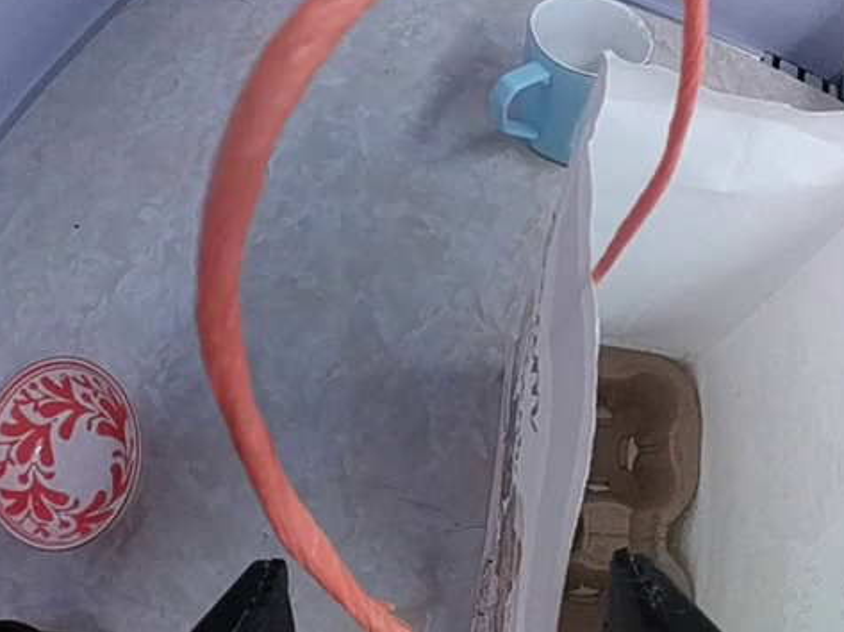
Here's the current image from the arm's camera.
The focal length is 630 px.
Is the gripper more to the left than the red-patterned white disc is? No
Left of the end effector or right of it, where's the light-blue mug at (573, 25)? Right
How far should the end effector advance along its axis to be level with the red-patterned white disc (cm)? 19.9 cm
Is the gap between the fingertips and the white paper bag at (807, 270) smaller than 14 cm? No
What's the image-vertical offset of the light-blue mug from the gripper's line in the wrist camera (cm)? Up by 6.3 cm
